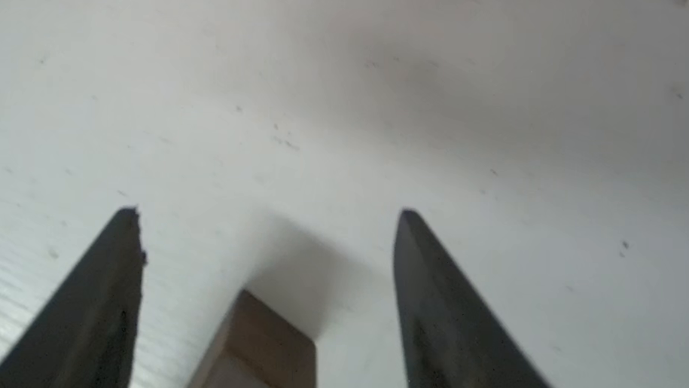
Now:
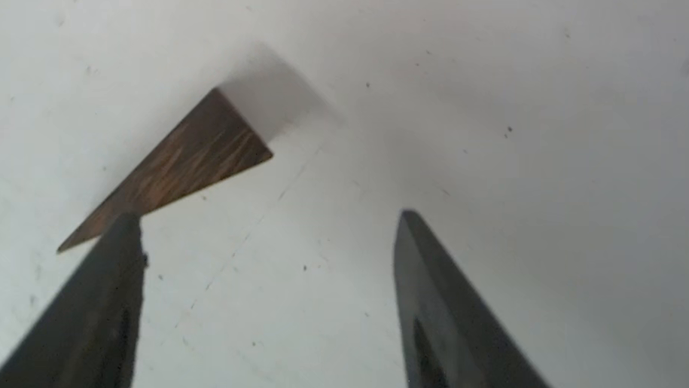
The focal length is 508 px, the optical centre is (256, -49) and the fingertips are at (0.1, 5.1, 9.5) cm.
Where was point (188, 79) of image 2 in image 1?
[209, 285]
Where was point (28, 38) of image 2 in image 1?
[26, 283]
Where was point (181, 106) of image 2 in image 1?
[209, 319]
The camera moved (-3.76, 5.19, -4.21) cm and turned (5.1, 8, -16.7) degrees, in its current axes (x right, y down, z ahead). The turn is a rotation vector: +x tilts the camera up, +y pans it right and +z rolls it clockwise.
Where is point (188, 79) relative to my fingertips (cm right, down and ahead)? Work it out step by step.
Match in image 1: (209, 285)
Lens distortion: small
With the camera's turn undone = (209, 285) rotated by (-5.1, -8, 16.7) degrees = (19, 326)
Parallax in y = 326 - 79 = 247 px
Pixels from centre = 326 - (-49) = 375 px
Depth = (focal length * move down - pixels from centre * move ahead) / parallax = (508 * 5.19 - 375 * (-4.21)) / 247 = (2636.52 - (-1578.75)) / 247 = 4215.27 / 247 = 17.1 cm
Right of the camera ~ -2.3 cm
Down from the camera ~ 4.0 cm
Offset = (right, down, depth) - fingertips = (-2.3, 4.0, 17.1) - (0.1, 5.1, 9.5) = (-2.4, -1.1, 7.6) cm
Is that point where the fingertips would close? no
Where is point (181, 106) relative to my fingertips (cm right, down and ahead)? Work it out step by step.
Match in image 1: (209, 319)
Lens distortion: small
With the camera's turn undone = (209, 319) rotated by (-5.1, -8, 16.7) degrees = (7, 365)
Parallax in y = 365 - 106 = 259 px
Pixels from centre = 365 - (-49) = 414 px
Depth = (focal length * move down - pixels from centre * move ahead) / parallax = (508 * 5.19 - 414 * (-4.21)) / 259 = (2636.52 - (-1742.94)) / 259 = 4379.46 / 259 = 16.9 cm
Right of the camera ~ -2.5 cm
Down from the camera ~ 4.8 cm
Offset = (right, down, depth) - fingertips = (-2.5, 4.8, 16.9) - (0.1, 5.1, 9.5) = (-2.6, -0.3, 7.4) cm
Is that point where the fingertips would close? no
